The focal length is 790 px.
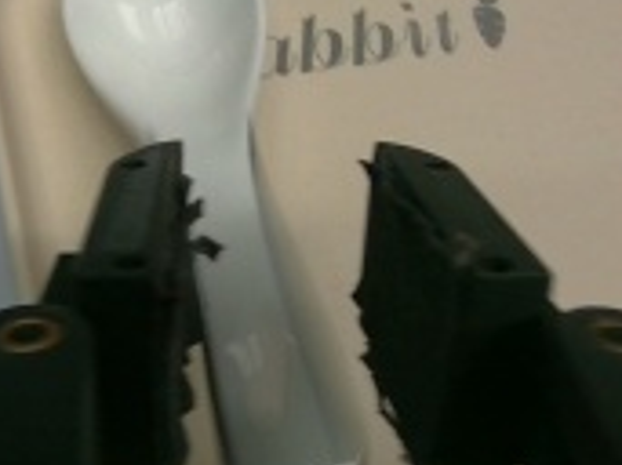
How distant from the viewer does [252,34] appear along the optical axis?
0.566 feet

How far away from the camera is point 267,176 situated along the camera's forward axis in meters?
0.167

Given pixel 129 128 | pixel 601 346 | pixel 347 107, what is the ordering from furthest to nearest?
1. pixel 347 107
2. pixel 129 128
3. pixel 601 346

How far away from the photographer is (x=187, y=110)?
162mm

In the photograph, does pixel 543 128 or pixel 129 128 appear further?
pixel 543 128

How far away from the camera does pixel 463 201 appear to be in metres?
0.093

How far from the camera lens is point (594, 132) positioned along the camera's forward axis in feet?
0.643

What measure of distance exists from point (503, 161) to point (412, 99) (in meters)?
0.025

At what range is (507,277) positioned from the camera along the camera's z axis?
7.9 centimetres

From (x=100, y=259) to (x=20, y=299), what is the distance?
69 mm

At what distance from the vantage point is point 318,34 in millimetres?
191

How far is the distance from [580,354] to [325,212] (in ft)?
0.321

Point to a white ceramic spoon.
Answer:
(198, 168)

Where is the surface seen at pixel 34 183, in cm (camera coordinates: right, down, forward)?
(-5.6, -1.0, 15.3)

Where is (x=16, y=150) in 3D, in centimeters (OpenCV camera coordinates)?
(-6.0, -1.6, 15.3)

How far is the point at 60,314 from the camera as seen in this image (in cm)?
7.3

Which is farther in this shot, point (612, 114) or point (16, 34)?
point (612, 114)

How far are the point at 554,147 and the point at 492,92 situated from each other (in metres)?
0.019
